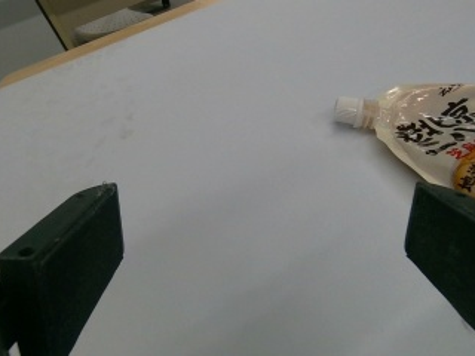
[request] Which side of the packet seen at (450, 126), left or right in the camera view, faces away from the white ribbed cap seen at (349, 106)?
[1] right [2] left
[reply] 1
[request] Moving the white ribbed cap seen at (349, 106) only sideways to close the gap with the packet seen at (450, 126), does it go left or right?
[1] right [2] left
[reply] 1
